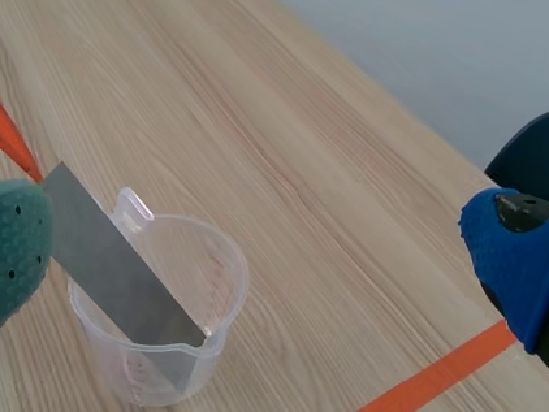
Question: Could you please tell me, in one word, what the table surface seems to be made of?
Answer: Wood

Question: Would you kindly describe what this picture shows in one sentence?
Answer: A flat grey blade-like piece rests in a clear plastic measuring cup on a light wooden table, with a blue-green gripper tip at the left edge, a blue one at the right, and a strip of orange tape on the table.

Question: What is the depth value of the light wooden tabletop at pixel (311, 143)?
Answer: 0.524 m

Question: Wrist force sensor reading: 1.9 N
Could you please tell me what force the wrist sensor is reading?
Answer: The wrist force sensor is reading 1.9 N.

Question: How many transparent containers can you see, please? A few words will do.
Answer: Just one container

